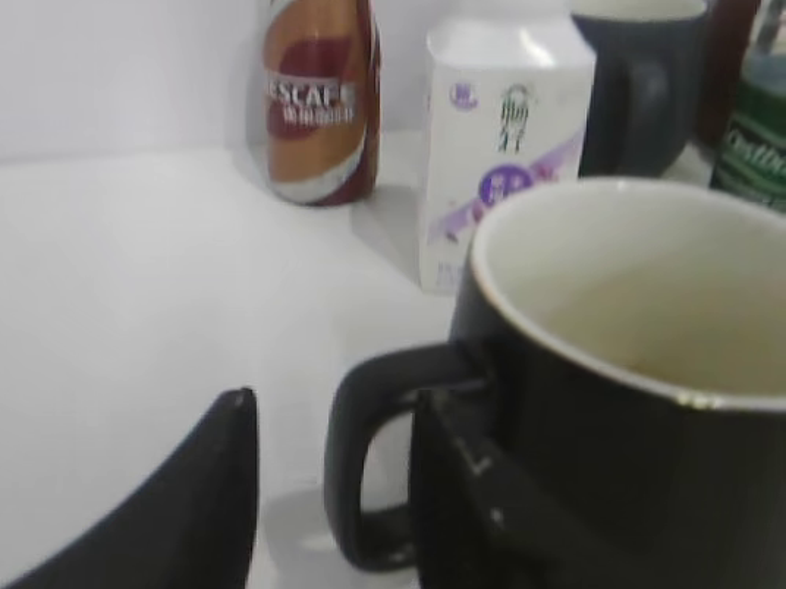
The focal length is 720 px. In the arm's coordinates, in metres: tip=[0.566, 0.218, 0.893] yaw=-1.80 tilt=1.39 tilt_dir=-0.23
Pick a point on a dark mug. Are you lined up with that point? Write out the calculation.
Dark mug: pixel (599, 473)
Spot straight below the gripper: below the image
Error right in the image ~ 0.049 m
Error up in the image ~ 0.007 m
Image right, in the arm's axes = (cos(yaw), sin(yaw)) = (cos(-1.80), sin(-1.80)) = (-0.227, -0.974)
Image up, in the arm's axes = (-sin(yaw), cos(yaw)) = (0.974, -0.227)
Move = error right * image right + error up * image up = 0.049 * (-0.227, -0.974) + 0.007 * (0.974, -0.227) = (-0.004, -0.049) m
New position = tip + move = (0.566, 0.218) + (-0.004, -0.049) = (0.562, 0.169) m
Distance to move = sqrt((-0.004)**2 + (-0.049)**2) = 0.049 m
Lined up (within 0.02 m)? 0.049 >= 0.02, so no
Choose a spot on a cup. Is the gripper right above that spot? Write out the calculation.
Cup: pixel (735, 9)
Spot straight below the gripper: below the image
Error right in the image ~ 0.215 m
Error up in the image ~ 0.311 m
Image right, in the arm's axes = (cos(yaw), sin(yaw)) = (cos(-1.80), sin(-1.80)) = (-0.227, -0.974)
Image up, in the arm's axes = (-sin(yaw), cos(yaw)) = (0.974, -0.227)
Move = error right * image right + error up * image up = 0.215 * (-0.227, -0.974) + 0.311 * (0.974, -0.227) = (0.254, -0.280) m
New position = tip + move = (0.566, 0.218) + (0.254, -0.280) = (0.820, -0.062) m
Distance to move = sqrt(0.254**2 + (-0.280)**2) = 0.378 m
Lined up (within 0.02 m)? 0.378 >= 0.02, so no
